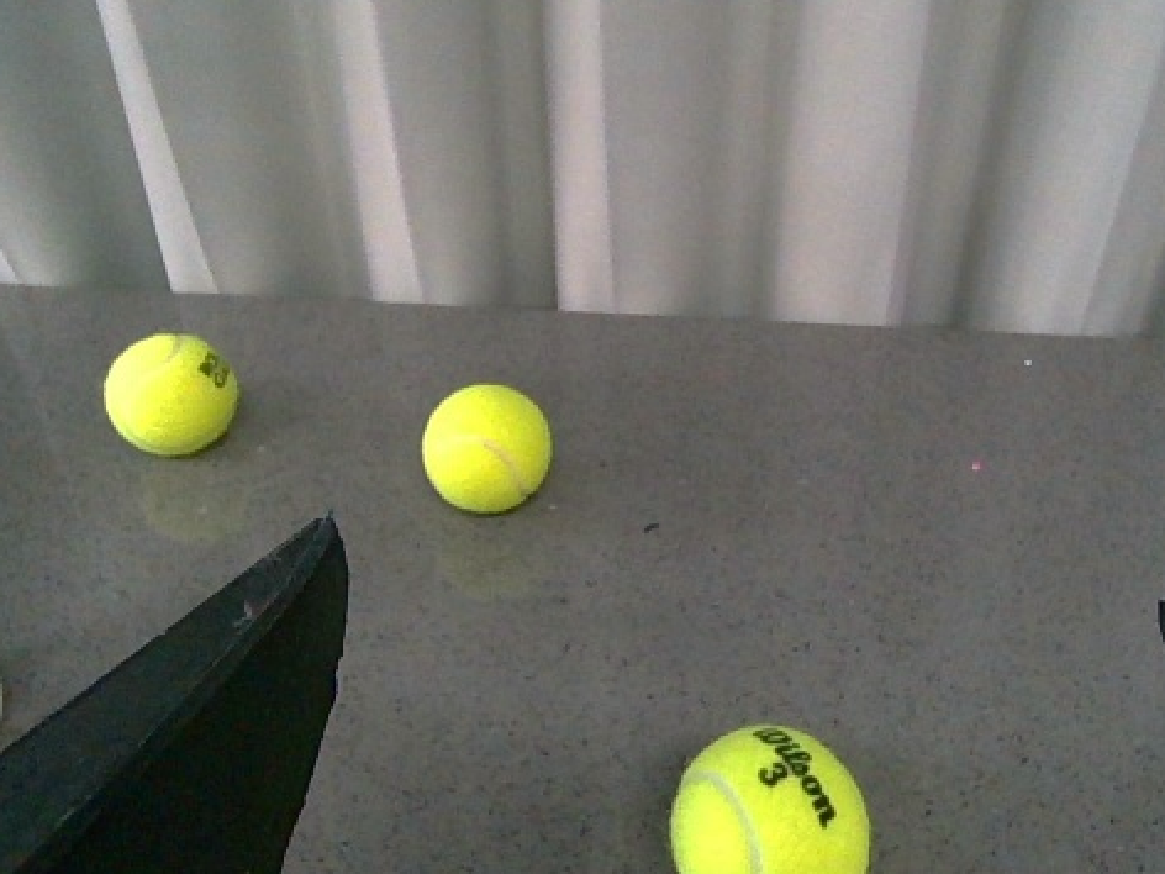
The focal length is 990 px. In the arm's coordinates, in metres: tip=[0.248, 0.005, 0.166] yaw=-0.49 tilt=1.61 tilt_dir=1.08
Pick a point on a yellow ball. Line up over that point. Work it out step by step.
Yellow ball: pixel (771, 813)
Spot straight below the gripper: below the picture
Error right in the picture ≈ 0.025 m
Error up in the picture ≈ 0.132 m
Picture right, in the arm's axes = (cos(yaw), sin(yaw)) = (cos(-0.49), sin(-0.49)) = (0.882, -0.471)
Picture up, in the arm's axes = (-sin(yaw), cos(yaw)) = (0.471, 0.882)
Move = error right · picture right + error up · picture up = 0.025 · (0.882, -0.471) + 0.132 · (0.471, 0.882) = (0.084, 0.105) m
Goal = tip + move = (0.248, 0.005) + (0.084, 0.105) = (0.332, 0.110) m
Length of the move = √(0.084² + 0.105²) = 0.134 m
Lined up already (within 0.02 m)? 0.134 ≥ 0.02, so no
